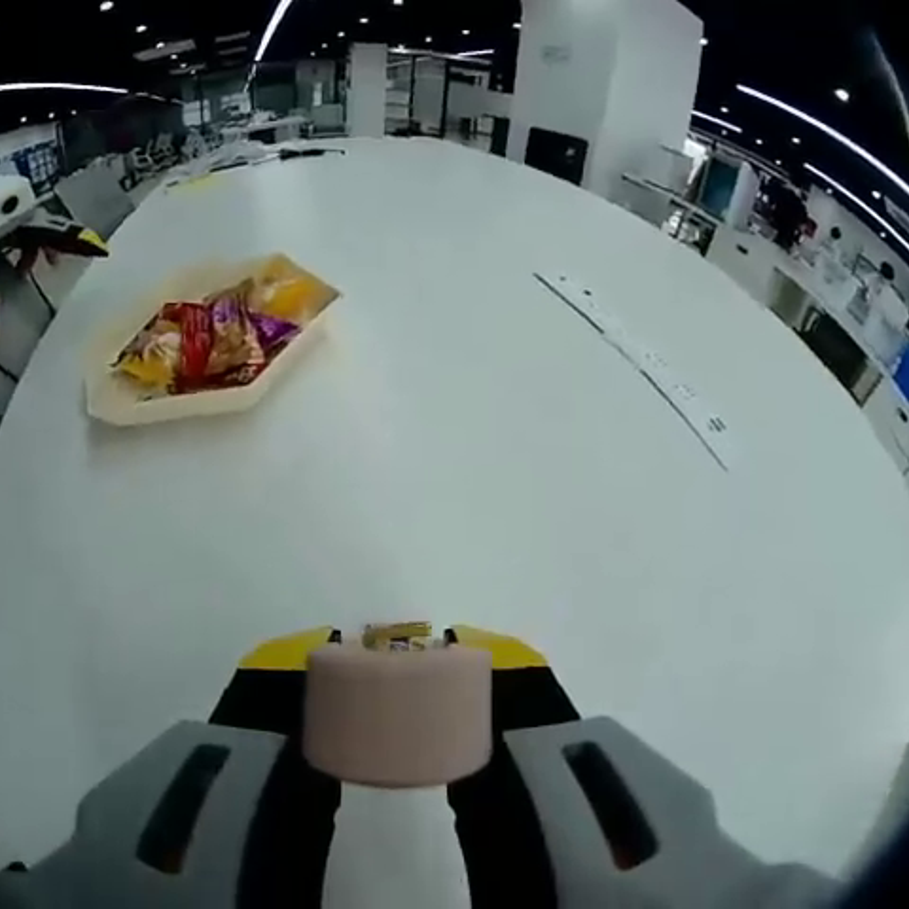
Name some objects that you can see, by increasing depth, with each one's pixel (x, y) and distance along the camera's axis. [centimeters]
- wrapped snack: [243, 375]; 23.8 cm
- wrapped snack: [235, 343]; 24.3 cm
- wrapped snack: [152, 356]; 24.4 cm
- beige snack tray: [112, 398]; 24.5 cm
- white ruler strip: [709, 427]; 25.8 cm
- wrapped snack: [196, 320]; 26.0 cm
- wrapped snack: [273, 332]; 26.8 cm
- wrapped snack: [283, 290]; 29.3 cm
- black monitor: [555, 154]; 196.1 cm
- gray chair: [139, 165]; 415.4 cm

